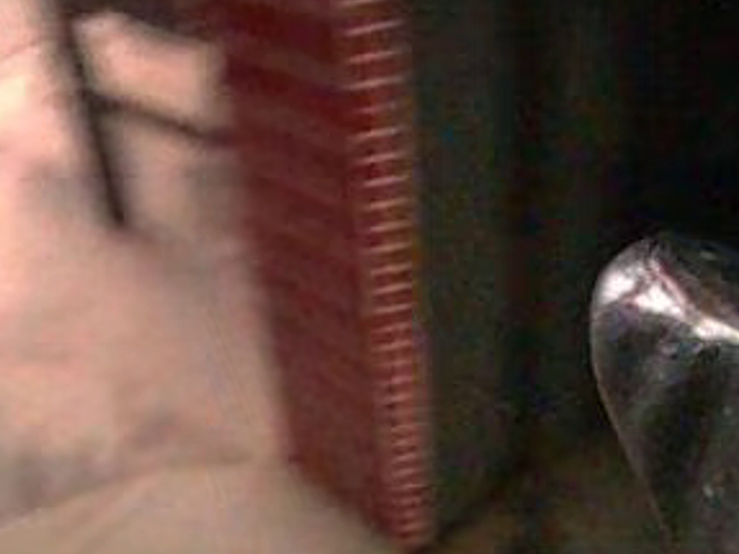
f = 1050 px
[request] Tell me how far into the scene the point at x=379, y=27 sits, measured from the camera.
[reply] 61.7 centimetres
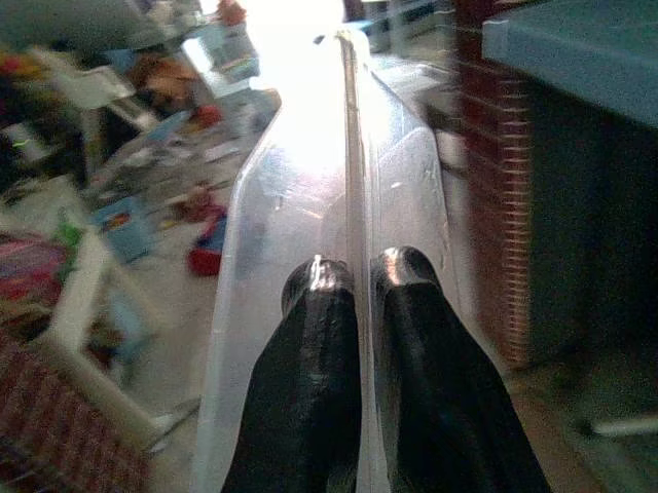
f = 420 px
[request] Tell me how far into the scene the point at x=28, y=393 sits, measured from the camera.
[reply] 71.5 centimetres
